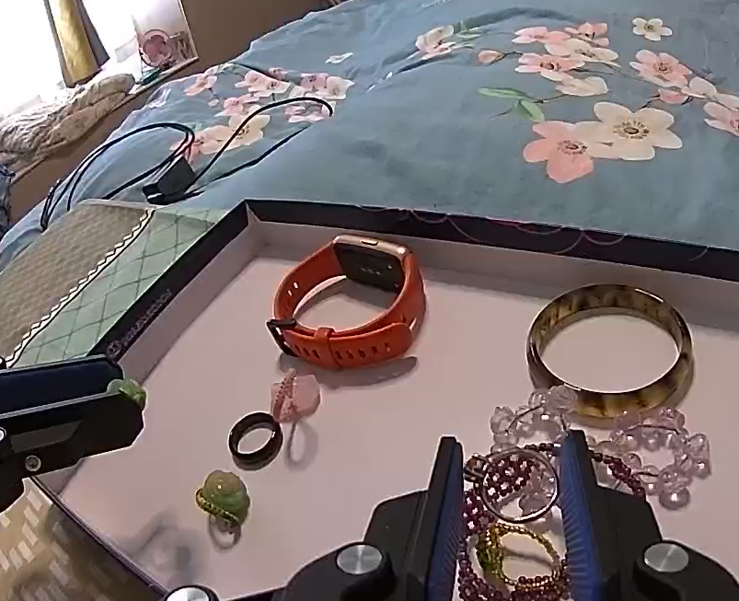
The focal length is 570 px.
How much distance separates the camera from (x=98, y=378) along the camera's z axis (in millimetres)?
182

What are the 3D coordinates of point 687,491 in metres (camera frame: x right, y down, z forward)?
(0.095, 0.060, 0.147)

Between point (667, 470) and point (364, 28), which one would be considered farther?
point (364, 28)

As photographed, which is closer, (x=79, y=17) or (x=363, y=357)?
(x=363, y=357)

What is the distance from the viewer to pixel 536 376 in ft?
0.637

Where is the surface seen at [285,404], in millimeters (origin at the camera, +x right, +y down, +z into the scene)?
(-34, 40, 221)

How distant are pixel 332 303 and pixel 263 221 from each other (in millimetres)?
77

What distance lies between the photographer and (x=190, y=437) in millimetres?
229

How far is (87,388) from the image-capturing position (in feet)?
0.590

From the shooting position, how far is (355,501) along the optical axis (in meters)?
0.184

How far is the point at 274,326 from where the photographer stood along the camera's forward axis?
23.8 cm

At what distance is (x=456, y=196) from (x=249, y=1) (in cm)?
245.6

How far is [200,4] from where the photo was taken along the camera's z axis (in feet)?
7.242

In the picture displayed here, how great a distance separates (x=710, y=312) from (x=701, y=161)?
27.8cm

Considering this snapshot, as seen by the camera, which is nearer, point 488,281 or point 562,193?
point 488,281

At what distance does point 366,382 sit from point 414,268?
0.173 ft

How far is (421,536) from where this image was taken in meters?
0.087
